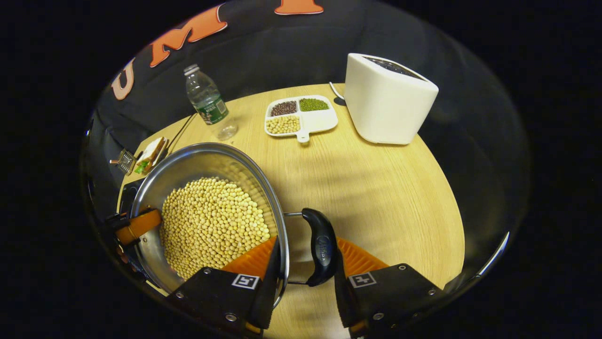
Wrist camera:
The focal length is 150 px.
Which has the larger distance to the camera, the point at <251, 226> or the point at <339, 260>?
the point at <251, 226>
Straight-line distance, the point at <334, 93> to the point at <339, 260>?
41.2 cm
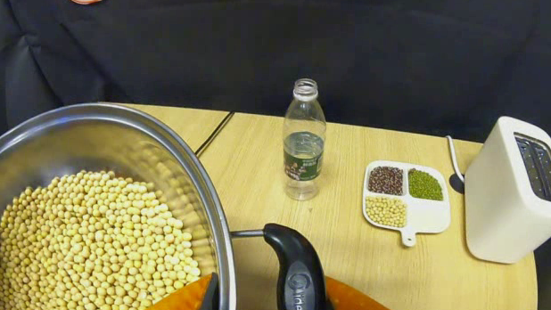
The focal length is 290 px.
Which has the larger distance to the camera, the point at <173, 187> or the point at <464, 112>?
the point at <464, 112>
Straight-line distance, the point at <101, 22> to the point at <28, 88>?
30.6 cm
